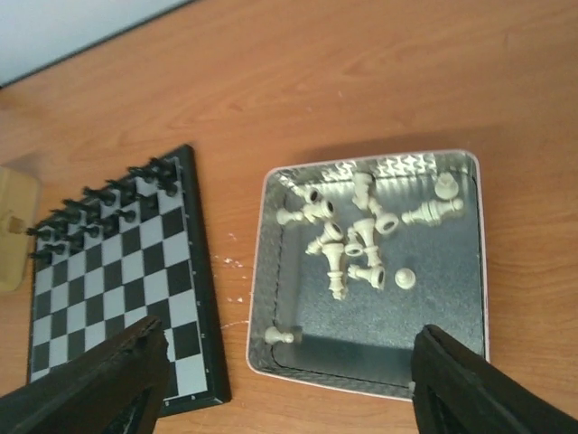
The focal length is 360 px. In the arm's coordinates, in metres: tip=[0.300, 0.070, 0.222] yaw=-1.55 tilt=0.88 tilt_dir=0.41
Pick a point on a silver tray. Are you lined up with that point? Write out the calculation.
Silver tray: pixel (352, 345)
Spot straight below the gripper: (405, 331)
Error right in the image ≈ -0.043 m
Error up in the image ≈ -0.011 m
Image right, in the arm's axes = (cos(yaw), sin(yaw)) = (cos(-1.55), sin(-1.55)) = (0.021, -1.000)
Image up, in the arm's axes = (-sin(yaw), cos(yaw)) = (1.000, 0.021)
Move = error right × image right + error up × image up = -0.043 × (0.021, -1.000) + (-0.011) × (1.000, 0.021) = (-0.012, 0.043) m
New position = tip + move = (0.300, 0.070) + (-0.012, 0.043) = (0.288, 0.113) m
Length of the move = √((-0.012)² + 0.043²) = 0.045 m
Lined up (within 0.02 m)? 0.045 ≥ 0.02, so no
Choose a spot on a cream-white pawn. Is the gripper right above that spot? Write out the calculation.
Cream-white pawn: pixel (331, 231)
Spot straight below the gripper: (405, 331)
Error right in the image ≈ -0.051 m
Error up in the image ≈ 0.082 m
Image right, in the arm's axes = (cos(yaw), sin(yaw)) = (cos(-1.55), sin(-1.55)) = (0.021, -1.000)
Image up, in the arm's axes = (-sin(yaw), cos(yaw)) = (1.000, 0.021)
Move = error right × image right + error up × image up = -0.051 × (0.021, -1.000) + 0.082 × (1.000, 0.021) = (0.081, 0.053) m
New position = tip + move = (0.300, 0.070) + (0.081, 0.053) = (0.381, 0.123) m
Length of the move = √(0.081² + 0.053²) = 0.097 m
Lined up (within 0.02 m)? 0.097 ≥ 0.02, so no
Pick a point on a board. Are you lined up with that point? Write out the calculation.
Board: pixel (145, 266)
Spot straight below the gripper: (405, 331)
Error right in the image ≈ -0.271 m
Error up in the image ≈ 0.068 m
Image right, in the arm's axes = (cos(yaw), sin(yaw)) = (cos(-1.55), sin(-1.55)) = (0.021, -1.000)
Image up, in the arm's axes = (-sin(yaw), cos(yaw)) = (1.000, 0.021)
Move = error right × image right + error up × image up = -0.271 × (0.021, -1.000) + 0.068 × (1.000, 0.021) = (0.062, 0.272) m
New position = tip + move = (0.300, 0.070) + (0.062, 0.272) = (0.362, 0.342) m
Length of the move = √(0.062² + 0.272²) = 0.279 m
Lined up (within 0.02 m)? 0.279 ≥ 0.02, so no
